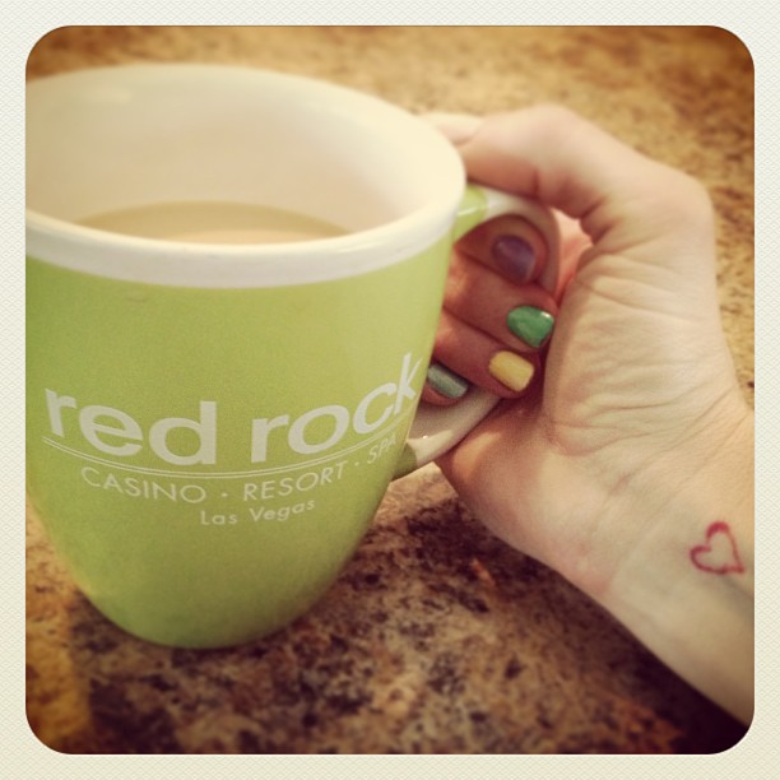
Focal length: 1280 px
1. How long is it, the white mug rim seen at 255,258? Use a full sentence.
The span of the white mug rim seen at 255,258 along its longest direction is 8.6 cm.
